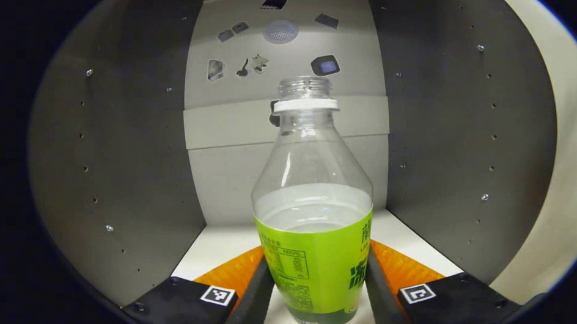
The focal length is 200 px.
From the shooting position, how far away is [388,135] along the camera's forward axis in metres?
0.301

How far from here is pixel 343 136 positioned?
30.0 centimetres

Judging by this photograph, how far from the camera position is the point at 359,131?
0.979 feet

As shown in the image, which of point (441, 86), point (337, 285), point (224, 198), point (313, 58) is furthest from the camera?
point (224, 198)

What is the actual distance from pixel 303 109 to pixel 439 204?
211 mm

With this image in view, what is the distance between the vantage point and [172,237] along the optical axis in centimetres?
22.1

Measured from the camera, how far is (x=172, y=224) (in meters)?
0.229

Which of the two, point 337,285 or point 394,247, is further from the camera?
point 394,247

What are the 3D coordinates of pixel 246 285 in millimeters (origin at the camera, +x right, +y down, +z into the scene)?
(-26, 76, 85)

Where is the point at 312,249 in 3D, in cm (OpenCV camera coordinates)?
(0.9, 4.3, 7.5)

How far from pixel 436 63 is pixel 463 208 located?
0.187 metres

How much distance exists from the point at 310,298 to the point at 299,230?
2.18 inches

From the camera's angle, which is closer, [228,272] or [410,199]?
[228,272]

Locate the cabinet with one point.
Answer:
[135,176]

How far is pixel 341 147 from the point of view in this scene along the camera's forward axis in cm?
9.4

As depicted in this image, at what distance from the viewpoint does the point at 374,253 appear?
0.108 metres

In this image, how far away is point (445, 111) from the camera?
0.154m

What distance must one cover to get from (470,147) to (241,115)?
1.013 feet
